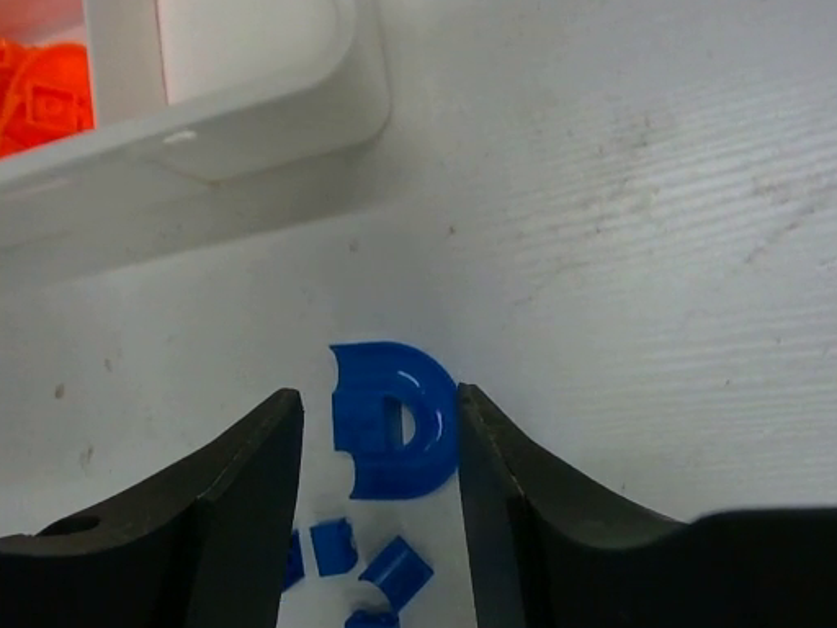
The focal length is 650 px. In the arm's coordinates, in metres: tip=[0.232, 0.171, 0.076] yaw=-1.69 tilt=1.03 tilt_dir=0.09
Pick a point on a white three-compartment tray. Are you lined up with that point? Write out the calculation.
White three-compartment tray: pixel (228, 33)
Going straight down, the gripper lands at: (425, 399)
Gap right in the image ≈ -0.072 m
Gap up in the image ≈ 0.128 m
Image right, in the arm's axes = (cos(yaw), sin(yaw)) = (cos(-1.69), sin(-1.69)) = (-0.119, -0.993)
Image up, in the arm's axes = (-sin(yaw), cos(yaw)) = (0.993, -0.119)
Move = gap right × image right + gap up × image up = -0.072 × (-0.119, -0.993) + 0.128 × (0.993, -0.119) = (0.136, 0.056) m
Goal = tip + move = (0.232, 0.171) + (0.136, 0.056) = (0.368, 0.227) m
Distance to move = √(0.136² + 0.056²) = 0.147 m
Lined up (within 0.02 m)? 0.147 ≥ 0.02, so no
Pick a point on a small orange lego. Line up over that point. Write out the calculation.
Small orange lego: pixel (35, 92)
Going straight down, the gripper lands at: (425, 399)
Gap right in the image ≈ -0.130 m
Gap up in the image ≈ 0.105 m
Image right, in the arm's axes = (cos(yaw), sin(yaw)) = (cos(-1.69), sin(-1.69)) = (-0.119, -0.993)
Image up, in the arm's axes = (-sin(yaw), cos(yaw)) = (0.993, -0.119)
Move = gap right × image right + gap up × image up = -0.130 × (-0.119, -0.993) + 0.105 × (0.993, -0.119) = (0.120, 0.117) m
Goal = tip + move = (0.232, 0.171) + (0.120, 0.117) = (0.352, 0.288) m
Distance to move = √(0.120² + 0.117²) = 0.168 m
Lined up already (within 0.02 m)? 0.168 ≥ 0.02, so no
